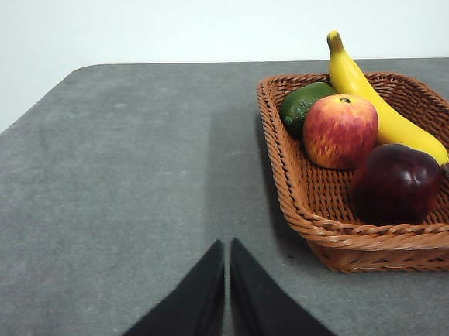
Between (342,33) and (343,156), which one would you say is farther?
(342,33)

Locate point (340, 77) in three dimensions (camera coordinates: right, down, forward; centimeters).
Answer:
(13.4, -10.5, 40.6)

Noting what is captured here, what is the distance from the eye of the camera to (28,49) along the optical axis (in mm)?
679

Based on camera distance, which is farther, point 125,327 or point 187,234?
point 187,234

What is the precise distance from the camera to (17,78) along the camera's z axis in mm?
709

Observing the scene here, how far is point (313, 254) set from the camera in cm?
27.5

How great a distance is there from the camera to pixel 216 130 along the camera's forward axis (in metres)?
0.46

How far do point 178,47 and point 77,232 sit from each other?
0.49 m

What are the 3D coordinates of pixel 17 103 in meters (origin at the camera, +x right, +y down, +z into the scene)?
(-0.428, -0.135, 0.739)

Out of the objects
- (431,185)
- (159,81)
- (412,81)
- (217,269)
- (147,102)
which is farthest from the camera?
(159,81)

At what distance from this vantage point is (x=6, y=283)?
25.7 cm

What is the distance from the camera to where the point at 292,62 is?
0.70m

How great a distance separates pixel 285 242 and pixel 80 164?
0.798 ft

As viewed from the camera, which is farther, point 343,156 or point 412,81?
point 412,81

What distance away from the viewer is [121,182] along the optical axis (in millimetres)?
363

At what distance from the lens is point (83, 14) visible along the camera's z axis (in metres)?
0.65

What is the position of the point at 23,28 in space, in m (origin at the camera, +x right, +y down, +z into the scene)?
(-0.373, -0.260, 0.658)

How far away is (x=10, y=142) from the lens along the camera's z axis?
43.7 centimetres

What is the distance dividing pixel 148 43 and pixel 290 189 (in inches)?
21.49

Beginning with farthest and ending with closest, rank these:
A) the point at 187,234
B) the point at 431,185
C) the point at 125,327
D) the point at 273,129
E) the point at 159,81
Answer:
the point at 159,81 → the point at 273,129 → the point at 187,234 → the point at 431,185 → the point at 125,327

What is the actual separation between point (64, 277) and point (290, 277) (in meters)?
0.17

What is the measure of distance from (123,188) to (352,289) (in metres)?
0.23

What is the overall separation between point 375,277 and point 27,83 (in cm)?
73.0
